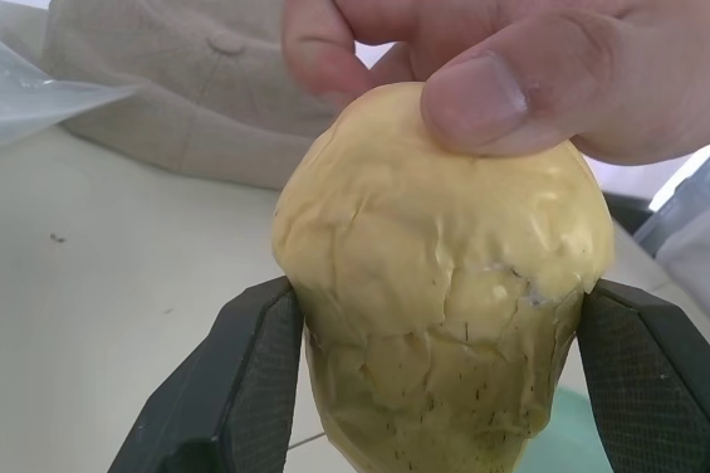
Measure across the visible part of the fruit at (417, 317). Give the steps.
True span ≈ 5.8 cm
Opposite edges: (276, 261), (560, 375)
Span in the image = √((560 - 276)² + (375 - 261)²) = 306 px
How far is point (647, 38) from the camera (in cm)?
9.3
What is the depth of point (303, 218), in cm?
9.1
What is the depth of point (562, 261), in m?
0.086
